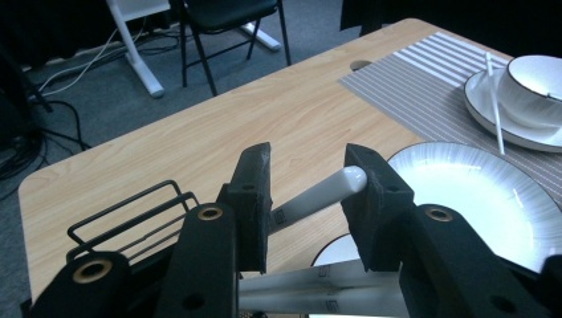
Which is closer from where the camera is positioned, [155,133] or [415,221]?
[415,221]

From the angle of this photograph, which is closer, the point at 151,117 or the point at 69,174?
the point at 69,174

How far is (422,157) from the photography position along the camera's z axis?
348 millimetres

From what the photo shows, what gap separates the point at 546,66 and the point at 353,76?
0.27 meters

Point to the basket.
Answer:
[126,215]

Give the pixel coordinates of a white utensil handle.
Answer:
(318, 194)

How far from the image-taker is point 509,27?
1.19 metres

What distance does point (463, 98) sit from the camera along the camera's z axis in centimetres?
46.2

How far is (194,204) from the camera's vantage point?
343 millimetres

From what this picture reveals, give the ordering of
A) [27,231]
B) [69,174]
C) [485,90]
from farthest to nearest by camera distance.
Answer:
[485,90], [69,174], [27,231]

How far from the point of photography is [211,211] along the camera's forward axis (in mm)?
73

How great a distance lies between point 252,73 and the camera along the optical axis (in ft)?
5.15

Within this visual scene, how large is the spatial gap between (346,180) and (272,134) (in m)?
0.34

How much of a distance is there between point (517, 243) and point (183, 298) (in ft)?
1.18

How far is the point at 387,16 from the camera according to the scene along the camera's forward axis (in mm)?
1558

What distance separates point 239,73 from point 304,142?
1276mm

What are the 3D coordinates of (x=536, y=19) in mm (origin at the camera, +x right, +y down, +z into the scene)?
(989, -546, 1111)

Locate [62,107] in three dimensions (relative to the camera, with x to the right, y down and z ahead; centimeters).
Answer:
(-110.4, -26.2, 144.6)

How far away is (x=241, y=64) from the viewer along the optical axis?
1633 mm
